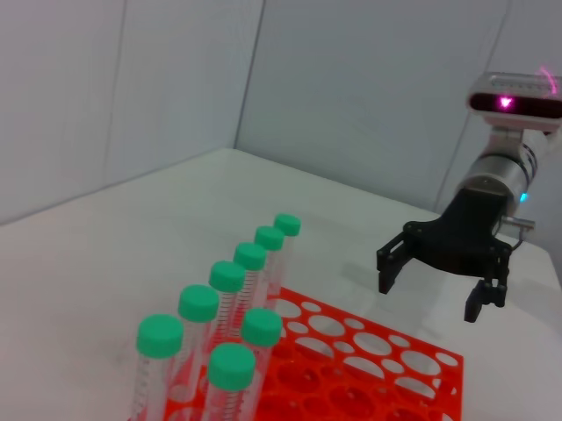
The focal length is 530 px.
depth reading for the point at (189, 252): 578 mm
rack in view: yes
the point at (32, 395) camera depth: 350 mm
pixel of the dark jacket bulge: not in the image
